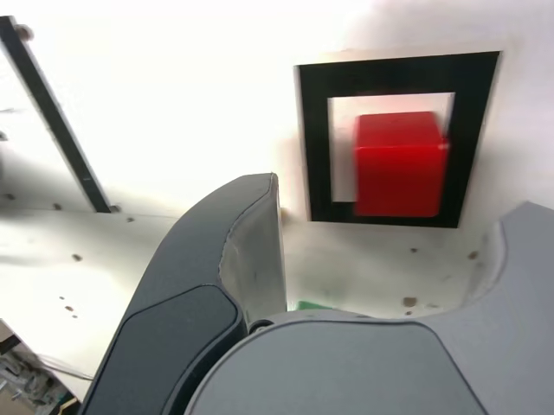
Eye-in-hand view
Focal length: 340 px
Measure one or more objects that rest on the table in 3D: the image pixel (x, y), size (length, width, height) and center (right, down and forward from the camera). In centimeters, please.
red cube: [401, 158], [4.1, 4.0, 4.0], [6.3, -2.5, 17.8] cm

